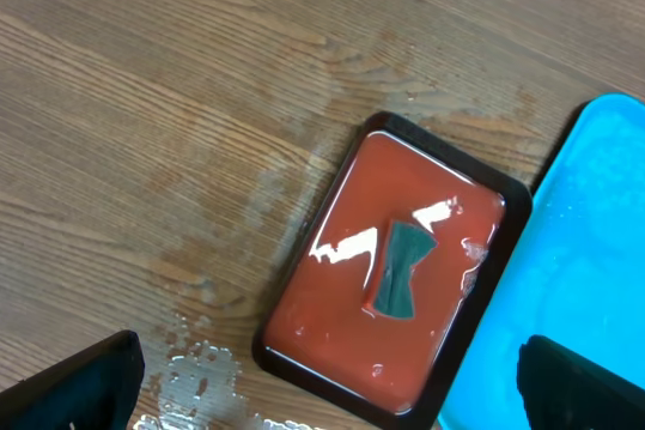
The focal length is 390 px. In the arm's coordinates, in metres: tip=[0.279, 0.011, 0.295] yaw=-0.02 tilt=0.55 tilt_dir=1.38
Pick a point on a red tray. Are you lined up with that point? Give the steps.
Red tray: at (330, 312)
Spot straight below the gripper: (298, 274)
Error right in the picture ≈ 0.032 m
Error up in the picture ≈ -0.036 m
Picture right, in the arm's axes = (cos(yaw), sin(yaw)) = (cos(-0.02), sin(-0.02)) = (1.000, -0.020)
Picture up, in the arm's axes = (-sin(yaw), cos(yaw)) = (0.020, 1.000)
Move = error right * picture right + error up * picture up = 0.032 * (1.000, -0.020) + (-0.036) * (0.020, 1.000) = (0.031, -0.037) m
Goal = tip + move = (0.279, 0.011) + (0.031, -0.037) = (0.310, -0.026) m
Length of the move = sqrt(0.031^2 + (-0.037)^2) = 0.048 m
Lined up (within 0.02 m)? 0.048 >= 0.02, so no
